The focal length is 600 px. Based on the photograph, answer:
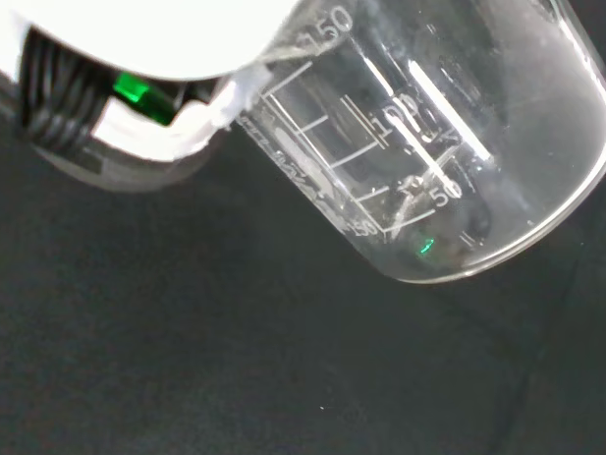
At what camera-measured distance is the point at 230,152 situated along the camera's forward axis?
10.35 inches

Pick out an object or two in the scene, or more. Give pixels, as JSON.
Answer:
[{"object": "held beaker", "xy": [433, 159]}]

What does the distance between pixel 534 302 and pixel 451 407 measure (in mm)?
74

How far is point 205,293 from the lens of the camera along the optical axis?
0.260 m

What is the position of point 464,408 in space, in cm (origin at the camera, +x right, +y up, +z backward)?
(8.3, -9.3, -30.9)

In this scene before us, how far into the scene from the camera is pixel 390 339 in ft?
0.962

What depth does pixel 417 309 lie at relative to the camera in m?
0.299

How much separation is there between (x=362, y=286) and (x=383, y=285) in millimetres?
11

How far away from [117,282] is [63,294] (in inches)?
0.81

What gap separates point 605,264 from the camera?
1.123 feet

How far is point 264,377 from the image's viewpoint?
0.886ft

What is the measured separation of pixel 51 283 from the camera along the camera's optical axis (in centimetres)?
23.8

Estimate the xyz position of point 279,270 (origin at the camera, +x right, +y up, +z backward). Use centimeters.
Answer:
(-1.1, -2.0, -27.2)

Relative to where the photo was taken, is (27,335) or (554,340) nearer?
(27,335)

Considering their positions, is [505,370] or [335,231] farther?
[505,370]

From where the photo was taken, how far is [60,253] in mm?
239

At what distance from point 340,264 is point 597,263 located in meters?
0.159

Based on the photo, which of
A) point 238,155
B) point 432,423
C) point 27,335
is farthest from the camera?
point 432,423
